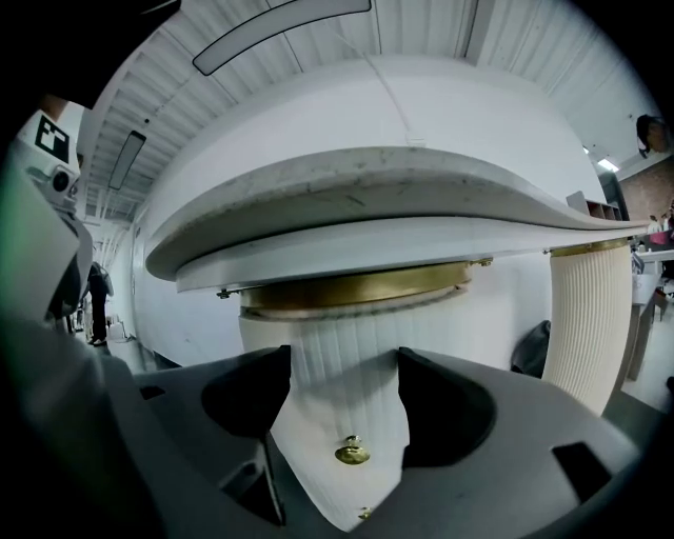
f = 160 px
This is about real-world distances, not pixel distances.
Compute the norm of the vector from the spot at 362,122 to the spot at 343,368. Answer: 105.6 cm
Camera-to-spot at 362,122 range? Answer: 68.6 cm
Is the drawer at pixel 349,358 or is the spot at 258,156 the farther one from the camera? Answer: the spot at 258,156
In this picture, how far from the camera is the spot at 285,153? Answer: 77.8 cm
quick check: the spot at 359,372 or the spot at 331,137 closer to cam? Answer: the spot at 359,372
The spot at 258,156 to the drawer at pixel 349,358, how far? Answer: 118.5 cm
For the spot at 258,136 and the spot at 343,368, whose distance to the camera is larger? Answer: the spot at 258,136
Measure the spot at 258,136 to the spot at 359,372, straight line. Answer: 137.8 cm
